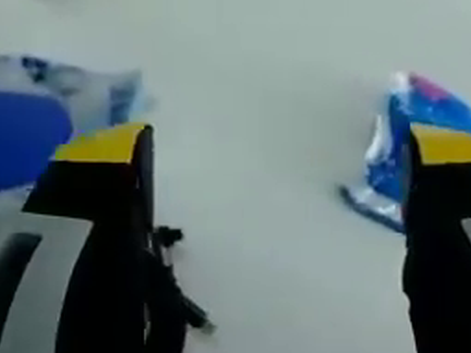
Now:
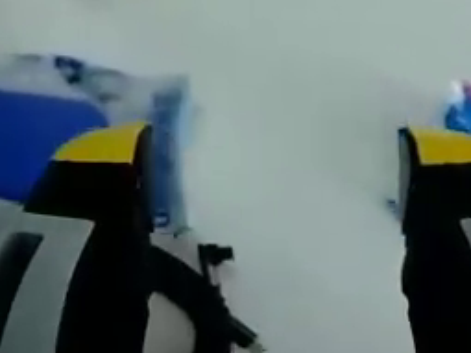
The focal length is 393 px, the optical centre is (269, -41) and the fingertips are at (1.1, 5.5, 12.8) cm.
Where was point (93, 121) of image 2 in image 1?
[58, 115]
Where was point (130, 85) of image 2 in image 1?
[89, 80]
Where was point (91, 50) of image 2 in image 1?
[56, 50]
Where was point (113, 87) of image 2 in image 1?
[74, 83]
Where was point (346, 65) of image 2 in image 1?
[300, 62]
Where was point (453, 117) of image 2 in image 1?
[396, 107]
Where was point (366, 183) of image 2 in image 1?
[319, 174]
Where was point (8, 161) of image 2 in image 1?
out of view
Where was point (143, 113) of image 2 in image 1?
[101, 106]
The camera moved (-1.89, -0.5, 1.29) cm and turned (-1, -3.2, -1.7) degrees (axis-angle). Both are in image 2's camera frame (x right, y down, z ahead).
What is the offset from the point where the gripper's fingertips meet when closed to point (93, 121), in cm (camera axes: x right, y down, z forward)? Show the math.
Match in image 1: (58, 115)
Lens distortion: too large to triangulate
Depth ≈ 19.9 cm
Right of the camera ≈ -10.3 cm
Down from the camera ≈ 9.5 cm
Offset = (right, down, depth) − fingertips = (-10.3, 9.5, 19.9) − (1.1, 5.5, 12.8) = (-11.4, 4.0, 7.1) cm
Between the fingers? no
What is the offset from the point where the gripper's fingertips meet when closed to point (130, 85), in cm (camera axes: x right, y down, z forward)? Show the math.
Match in image 1: (89, 80)
Lens distortion: too large to triangulate
Depth ≈ 22.9 cm
Right of the camera ≈ -8.8 cm
Down from the camera ≈ 8.1 cm
Offset = (right, down, depth) − fingertips = (-8.8, 8.1, 22.9) − (1.1, 5.5, 12.8) = (-9.9, 2.6, 10.1) cm
Between the fingers? no
